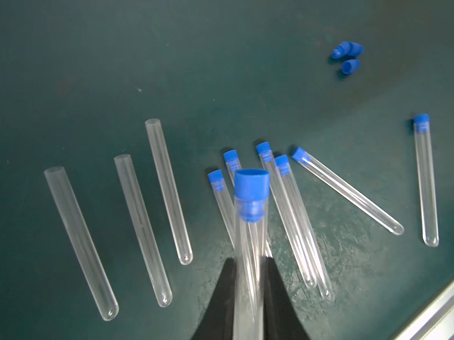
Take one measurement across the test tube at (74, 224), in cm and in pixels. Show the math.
Real span ≈ 15.1 cm
Edge pixels: (52, 167), (112, 319)
Span in the image = √((112 - 52)² + (319 - 167)²) = 163 px
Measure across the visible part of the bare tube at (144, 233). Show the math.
Real span ≈ 15.1 cm
Edge pixels: (121, 155), (166, 305)
Span in the image = √((166 - 121)² + (305 - 155)²) = 157 px
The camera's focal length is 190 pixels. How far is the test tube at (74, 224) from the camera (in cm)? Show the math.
Depth = focal length × real span / span in the image = 190 × 15.1 / 163 = 17.6 cm
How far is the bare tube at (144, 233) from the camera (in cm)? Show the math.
Depth = focal length × real span / span in the image = 190 × 15.1 / 157 = 18.3 cm
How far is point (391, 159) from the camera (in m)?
0.25
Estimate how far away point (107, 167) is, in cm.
19.9
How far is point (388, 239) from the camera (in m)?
0.23
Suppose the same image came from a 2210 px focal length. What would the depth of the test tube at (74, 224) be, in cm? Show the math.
Depth = focal length × real span / span in the image = 2210 × 15.1 / 163 = 204.7 cm
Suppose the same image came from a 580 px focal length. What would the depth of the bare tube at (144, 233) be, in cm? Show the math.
Depth = focal length × real span / span in the image = 580 × 15.1 / 157 = 55.8 cm
